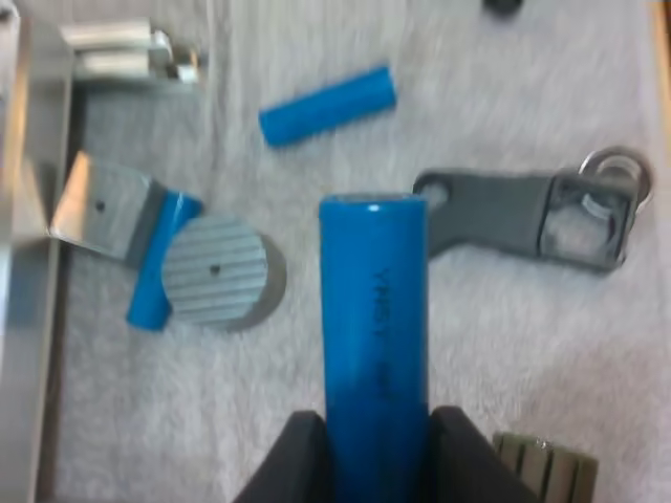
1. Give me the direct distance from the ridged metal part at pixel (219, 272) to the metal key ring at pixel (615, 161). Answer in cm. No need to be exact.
18
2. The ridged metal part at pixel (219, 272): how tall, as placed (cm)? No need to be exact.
3
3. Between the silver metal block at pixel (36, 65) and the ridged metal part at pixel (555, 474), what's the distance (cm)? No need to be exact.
28
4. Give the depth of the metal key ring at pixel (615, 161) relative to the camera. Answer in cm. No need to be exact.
28
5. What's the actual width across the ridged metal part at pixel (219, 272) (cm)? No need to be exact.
5
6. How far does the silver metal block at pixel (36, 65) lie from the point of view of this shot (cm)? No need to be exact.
29
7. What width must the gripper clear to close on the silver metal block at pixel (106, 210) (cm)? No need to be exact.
4
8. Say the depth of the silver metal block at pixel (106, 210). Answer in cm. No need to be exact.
29
